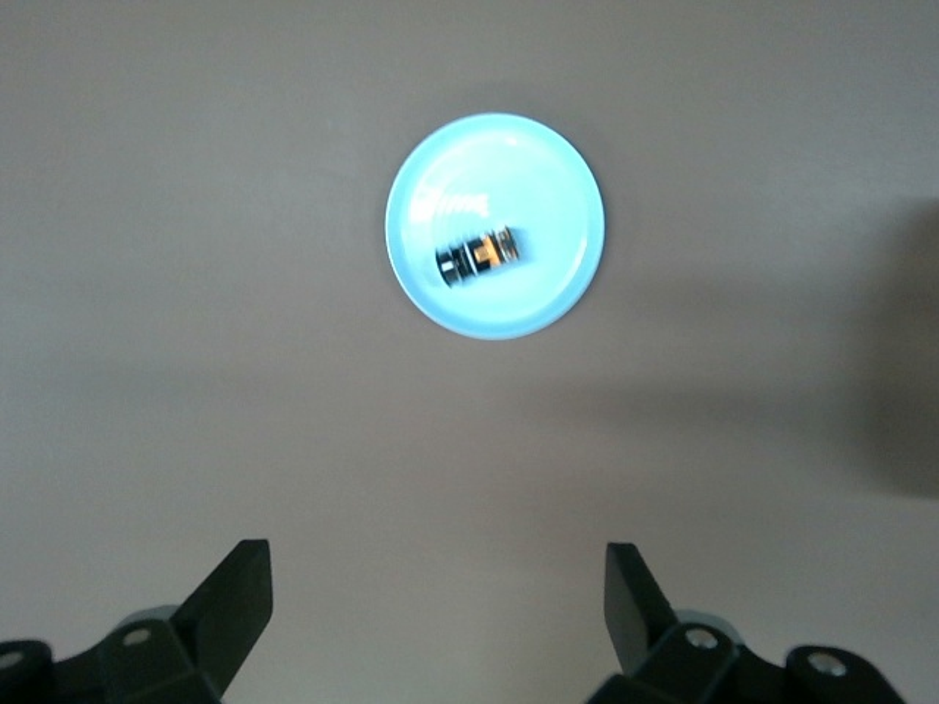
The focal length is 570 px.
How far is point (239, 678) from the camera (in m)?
0.629
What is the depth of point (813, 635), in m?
0.541
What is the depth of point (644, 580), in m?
0.128
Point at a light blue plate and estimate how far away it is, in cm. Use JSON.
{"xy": [490, 172], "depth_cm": 48.1}
